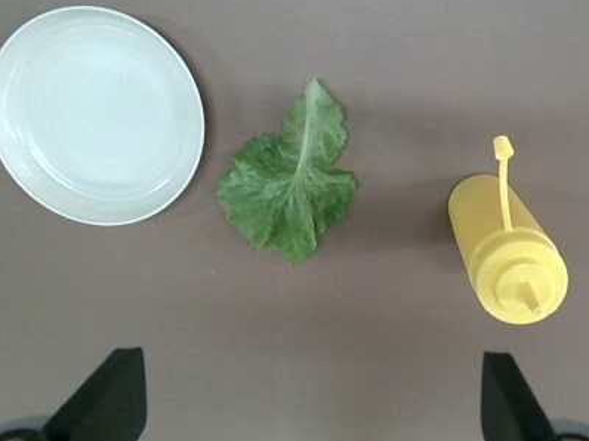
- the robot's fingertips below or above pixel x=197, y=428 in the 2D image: above
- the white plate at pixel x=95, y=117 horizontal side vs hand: left
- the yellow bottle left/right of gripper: right
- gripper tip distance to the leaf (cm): 37
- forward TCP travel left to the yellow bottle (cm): 20
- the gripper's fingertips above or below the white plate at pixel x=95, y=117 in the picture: below
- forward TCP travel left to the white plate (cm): 38
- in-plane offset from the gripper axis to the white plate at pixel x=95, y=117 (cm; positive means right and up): -23, 5
